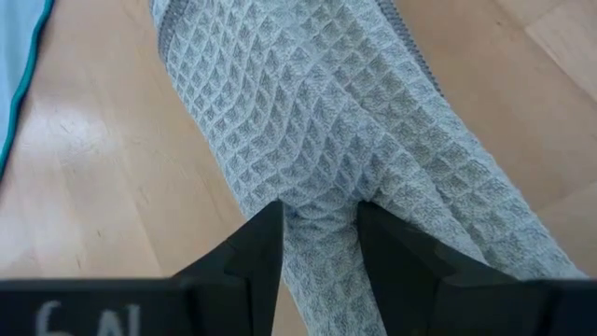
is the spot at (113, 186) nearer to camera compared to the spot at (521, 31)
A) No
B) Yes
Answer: A)
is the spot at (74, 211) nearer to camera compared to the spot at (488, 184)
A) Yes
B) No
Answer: B)
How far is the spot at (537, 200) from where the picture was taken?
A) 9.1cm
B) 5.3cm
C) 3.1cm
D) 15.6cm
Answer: A)
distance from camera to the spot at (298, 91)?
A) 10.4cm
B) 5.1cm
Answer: A)
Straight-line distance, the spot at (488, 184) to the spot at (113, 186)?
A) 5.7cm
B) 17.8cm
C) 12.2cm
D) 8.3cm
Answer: B)
